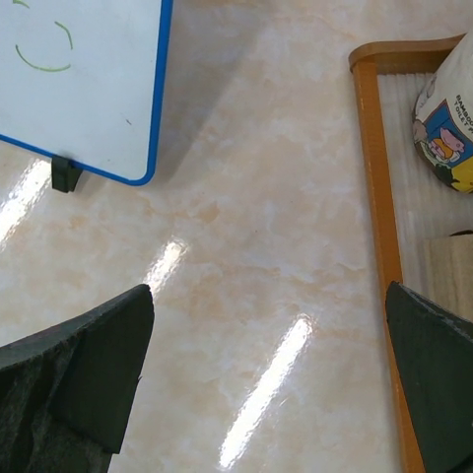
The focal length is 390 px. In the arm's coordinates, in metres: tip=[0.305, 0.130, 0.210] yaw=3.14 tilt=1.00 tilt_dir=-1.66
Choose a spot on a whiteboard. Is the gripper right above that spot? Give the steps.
Whiteboard: pixel (65, 74)
Spot straight below the gripper: (245, 289)
Error right in the image ≈ -0.129 m
Error up in the image ≈ 0.145 m
Image right, in the arm's axes = (cos(yaw), sin(yaw)) = (cos(3.14), sin(3.14)) = (-1.000, 0.002)
Image up, in the arm's axes = (-sin(yaw), cos(yaw)) = (-0.002, -1.000)
Move = error right · image right + error up · image up = -0.129 · (-1.000, 0.002) + 0.145 · (-0.002, -1.000) = (0.129, -0.145) m
New position = tip + move = (0.305, 0.130) + (0.129, -0.145) = (0.434, -0.015) m
Length of the move = √(0.129² + (-0.145)²) = 0.194 m
Lined up (within 0.02 m)? 0.194 ≥ 0.02, so no
